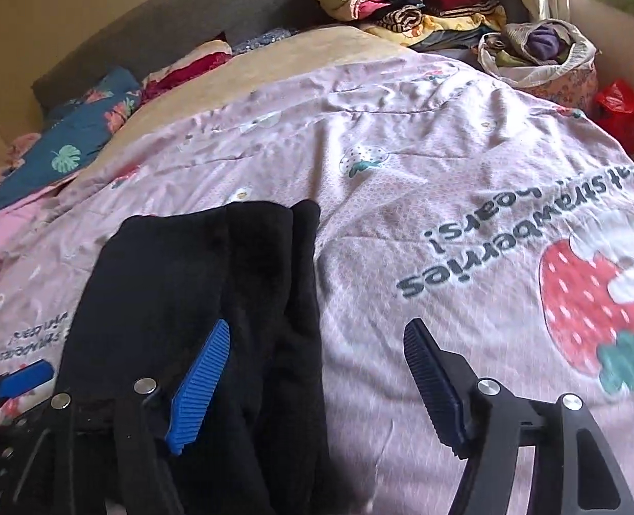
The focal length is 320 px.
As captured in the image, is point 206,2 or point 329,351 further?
point 206,2

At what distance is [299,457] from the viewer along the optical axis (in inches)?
4.89

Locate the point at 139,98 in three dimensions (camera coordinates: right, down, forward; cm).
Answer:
(-90.3, -79.3, 125.2)

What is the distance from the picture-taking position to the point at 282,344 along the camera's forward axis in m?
0.16

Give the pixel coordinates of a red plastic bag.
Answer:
(626, 112)

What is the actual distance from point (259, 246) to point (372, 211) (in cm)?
10.1

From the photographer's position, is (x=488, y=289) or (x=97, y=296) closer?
(x=488, y=289)

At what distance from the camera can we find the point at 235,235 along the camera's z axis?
211 millimetres

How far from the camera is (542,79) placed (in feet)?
2.65

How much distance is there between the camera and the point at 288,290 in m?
0.18

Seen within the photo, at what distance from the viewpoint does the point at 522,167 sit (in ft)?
0.76

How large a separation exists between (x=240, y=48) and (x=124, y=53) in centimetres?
79.1

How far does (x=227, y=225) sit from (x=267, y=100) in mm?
390

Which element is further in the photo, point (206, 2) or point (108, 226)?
point (206, 2)

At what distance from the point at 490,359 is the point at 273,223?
0.16m

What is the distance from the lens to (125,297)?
192 mm

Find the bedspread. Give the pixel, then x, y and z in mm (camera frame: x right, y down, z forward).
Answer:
(472, 195), at (127, -50, 230)

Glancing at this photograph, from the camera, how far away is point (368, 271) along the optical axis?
21.5 centimetres

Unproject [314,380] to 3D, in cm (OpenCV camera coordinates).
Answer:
(-0.1, 6.1, 14.7)
